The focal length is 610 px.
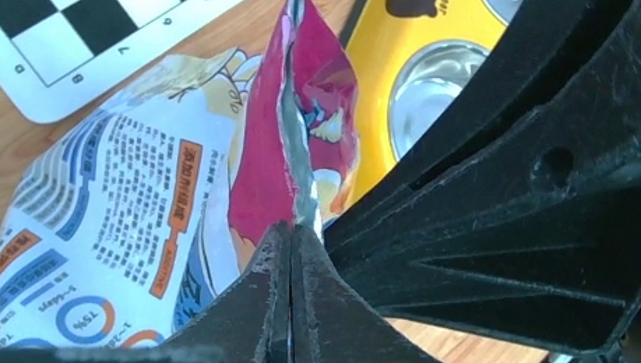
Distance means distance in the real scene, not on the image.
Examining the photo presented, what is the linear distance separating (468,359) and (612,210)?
16.13 inches

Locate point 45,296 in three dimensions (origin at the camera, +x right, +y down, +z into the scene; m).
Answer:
(-0.119, 0.050, 0.256)

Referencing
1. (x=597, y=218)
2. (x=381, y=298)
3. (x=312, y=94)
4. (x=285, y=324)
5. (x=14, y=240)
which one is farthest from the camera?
(x=14, y=240)

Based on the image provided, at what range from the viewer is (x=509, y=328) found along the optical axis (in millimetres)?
152

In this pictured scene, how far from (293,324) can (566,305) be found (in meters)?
0.090

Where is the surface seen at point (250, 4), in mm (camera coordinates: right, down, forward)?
(-52, -132, 446)

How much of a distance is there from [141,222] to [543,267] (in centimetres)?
18.5

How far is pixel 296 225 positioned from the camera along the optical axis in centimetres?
14.4

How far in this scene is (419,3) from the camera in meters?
0.464

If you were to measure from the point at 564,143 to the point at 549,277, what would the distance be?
4.1 cm

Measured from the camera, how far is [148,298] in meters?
0.259

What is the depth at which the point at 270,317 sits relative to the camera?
0.293 feet

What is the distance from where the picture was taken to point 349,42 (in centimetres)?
47.3

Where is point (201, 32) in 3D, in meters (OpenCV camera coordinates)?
(-0.085, -0.107, 0.427)

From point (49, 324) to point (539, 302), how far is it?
0.639 feet

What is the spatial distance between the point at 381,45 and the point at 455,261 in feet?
1.113

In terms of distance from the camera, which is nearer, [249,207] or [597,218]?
[597,218]

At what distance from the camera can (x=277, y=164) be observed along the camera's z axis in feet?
0.482

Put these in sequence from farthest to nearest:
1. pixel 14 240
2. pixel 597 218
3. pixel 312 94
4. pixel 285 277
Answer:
1. pixel 14 240
2. pixel 312 94
3. pixel 597 218
4. pixel 285 277

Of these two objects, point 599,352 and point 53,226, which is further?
point 53,226

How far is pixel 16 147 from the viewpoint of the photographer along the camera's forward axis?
1.205ft

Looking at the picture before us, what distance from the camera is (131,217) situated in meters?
0.271

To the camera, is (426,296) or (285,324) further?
(426,296)
